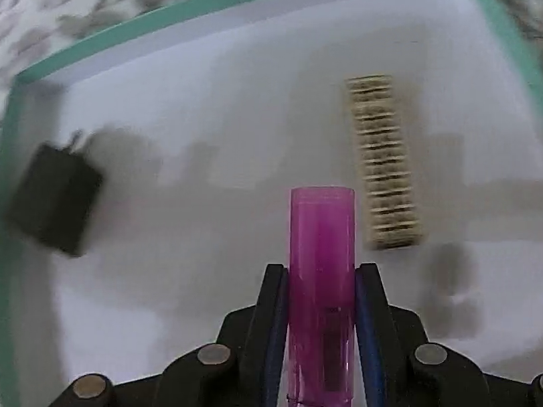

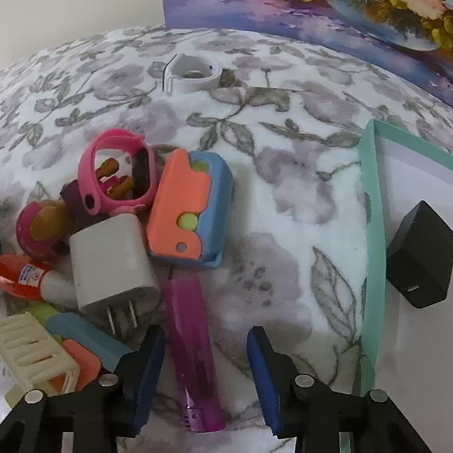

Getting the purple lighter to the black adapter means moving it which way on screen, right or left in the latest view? Right
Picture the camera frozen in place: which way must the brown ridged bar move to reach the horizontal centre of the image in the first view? Left
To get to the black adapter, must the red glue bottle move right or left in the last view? Right
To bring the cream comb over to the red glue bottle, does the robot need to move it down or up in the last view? Up
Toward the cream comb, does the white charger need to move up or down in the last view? Down
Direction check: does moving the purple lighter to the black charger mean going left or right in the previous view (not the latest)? Left
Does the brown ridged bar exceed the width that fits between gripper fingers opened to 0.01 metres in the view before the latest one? Yes
